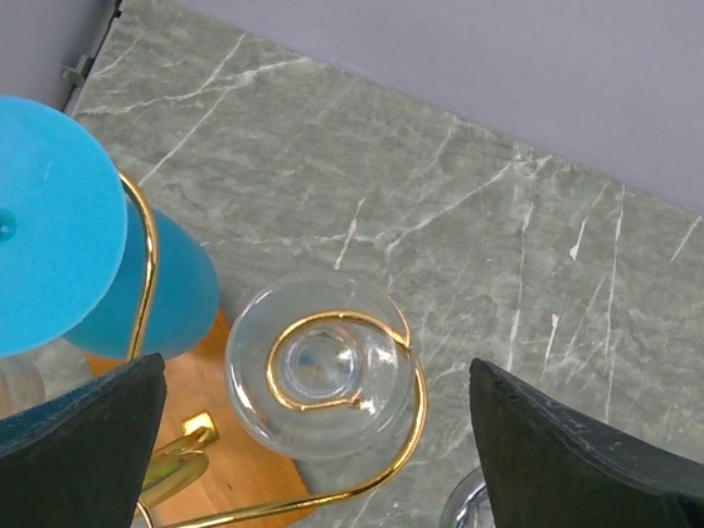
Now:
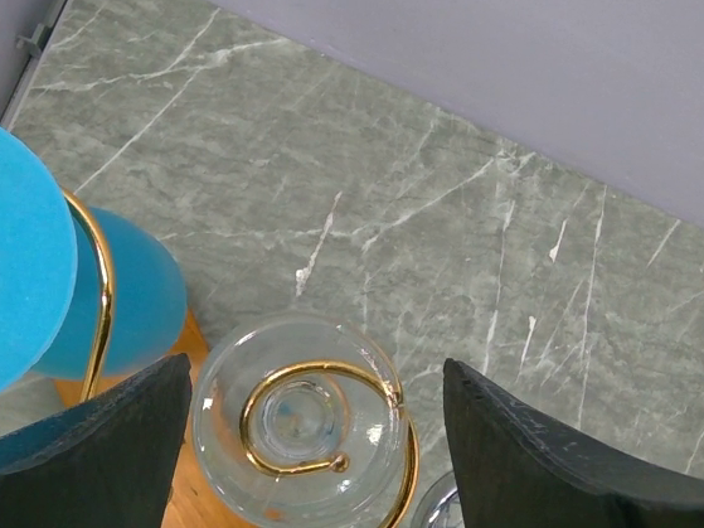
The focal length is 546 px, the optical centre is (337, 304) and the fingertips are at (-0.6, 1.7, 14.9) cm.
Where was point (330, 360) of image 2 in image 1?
[345, 310]
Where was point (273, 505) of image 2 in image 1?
[298, 439]
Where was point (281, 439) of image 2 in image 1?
[304, 381]
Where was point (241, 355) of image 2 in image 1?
[266, 308]
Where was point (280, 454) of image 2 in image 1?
[302, 393]
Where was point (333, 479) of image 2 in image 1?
[350, 414]
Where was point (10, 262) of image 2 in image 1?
[72, 228]
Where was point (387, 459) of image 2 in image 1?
[399, 399]
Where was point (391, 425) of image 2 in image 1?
[402, 368]
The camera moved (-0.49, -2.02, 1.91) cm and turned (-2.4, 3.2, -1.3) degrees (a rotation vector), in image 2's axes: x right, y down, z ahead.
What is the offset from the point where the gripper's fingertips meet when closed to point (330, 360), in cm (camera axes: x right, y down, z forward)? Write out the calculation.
Same point in image 1: (345, 310)
Lens distortion: small
With the camera's turn undone = (345, 310) rotated by (2.4, -3.2, 1.3) degrees = (315, 287)
Parallax in y = 287 - 360 = -73 px
Pixels from centre = 287 - 304 = -17 px
Depth = (focal length · move down - pixels from centre · move ahead) / parallax = (546 · (-2.02) - (-17) · 1.91) / (-73) = (-1102.92 - (-32.47)) / (-73) = -1070.45 / (-73) = 14.7 cm
Right of the camera = (x - centre x) · depth / focal length = (330 - 337) · 14.7 / 546 = -0.2 cm
Down from the camera = (y - centre y) · depth / focal length = (360 - 304) · 14.7 / 546 = 1.5 cm
Offset = (right, down, depth) - fingertips = (-0.2, 1.5, 14.7) - (-0.6, 1.7, 14.9) = (0.4, -0.2, -0.2) cm
Between the fingers? yes
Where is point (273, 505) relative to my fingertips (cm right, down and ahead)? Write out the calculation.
Same point in image 1: (298, 439)
Lens distortion: small
With the camera's turn undone = (298, 439) rotated by (2.4, -3.2, 1.3) degrees = (265, 414)
Parallax in y = 414 - 505 = -91 px
Pixels from centre = 414 - 304 = 110 px
Depth = (focal length · move down - pixels from centre · move ahead) / parallax = (546 · (-2.02) - 110 · 1.91) / (-91) = (-1102.92 - 210.1) / (-91) = -1313.02 / (-91) = 14.4 cm
Right of the camera = (x - centre x) · depth / focal length = (273 - 337) · 14.4 / 546 = -1.7 cm
Down from the camera = (y - centre y) · depth / focal length = (505 - 304) · 14.4 / 546 = 5.3 cm
Offset = (right, down, depth) - fingertips = (-1.7, 5.3, 14.4) - (-0.6, 1.7, 14.9) = (-1.1, 3.6, -0.5) cm
Between the fingers? no
